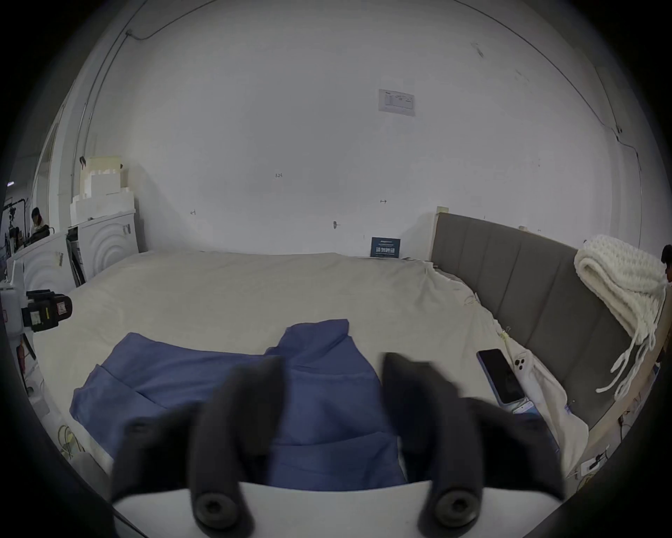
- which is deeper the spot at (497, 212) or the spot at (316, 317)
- The spot at (497, 212)
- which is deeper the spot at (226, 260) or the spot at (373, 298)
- The spot at (226, 260)
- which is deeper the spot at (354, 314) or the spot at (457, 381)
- The spot at (354, 314)
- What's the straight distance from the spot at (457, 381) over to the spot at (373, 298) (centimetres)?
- About 37.5 cm
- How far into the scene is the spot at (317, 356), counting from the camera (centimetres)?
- About 39.9 cm
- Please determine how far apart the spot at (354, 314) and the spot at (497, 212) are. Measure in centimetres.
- About 129.8 cm
